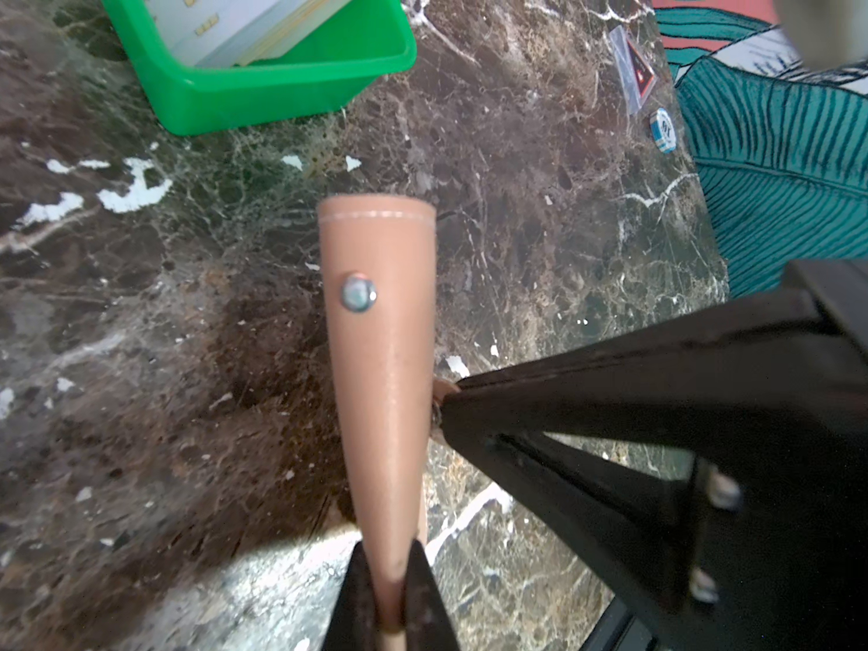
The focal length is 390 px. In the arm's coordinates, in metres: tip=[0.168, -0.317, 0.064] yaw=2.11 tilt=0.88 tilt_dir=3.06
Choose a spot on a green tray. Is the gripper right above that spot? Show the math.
Green tray: pixel (360, 47)
Where the gripper would land: (295, 523)
Offset right in the picture ≈ 0.009 m
Offset up in the picture ≈ 0.167 m
Picture right, in the arm's axes = (cos(yaw), sin(yaw)) = (cos(2.11), sin(2.11)) = (-0.513, 0.858)
Picture up, in the arm's axes = (-sin(yaw), cos(yaw)) = (-0.858, -0.513)
Move = offset right × picture right + offset up × picture up = 0.009 × (-0.513, 0.858) + 0.167 × (-0.858, -0.513) = (-0.148, -0.078) m
New position = tip + move = (0.168, -0.317) + (-0.148, -0.078) = (0.020, -0.395) m
Length of the move = √((-0.148)² + (-0.078)²) = 0.167 m
Lined up (within 0.02 m)? 0.167 ≥ 0.02, so no
